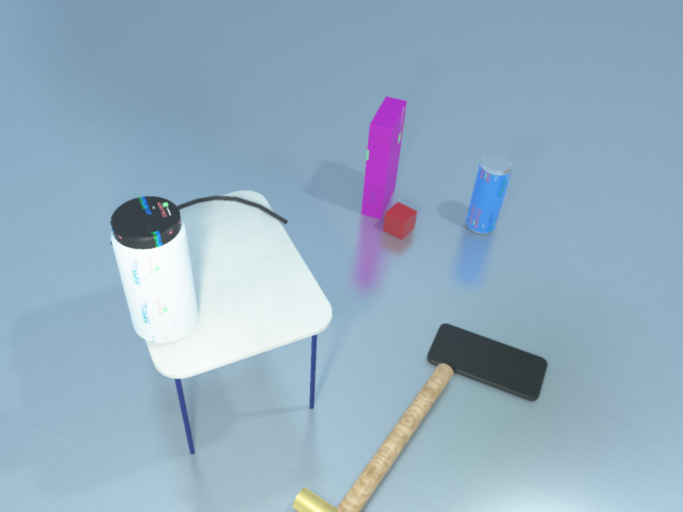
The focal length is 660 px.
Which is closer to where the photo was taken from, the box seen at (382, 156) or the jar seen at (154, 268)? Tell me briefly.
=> the jar
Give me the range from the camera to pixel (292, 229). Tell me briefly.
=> Approximately 113.3cm.
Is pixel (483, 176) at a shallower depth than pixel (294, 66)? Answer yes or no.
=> yes
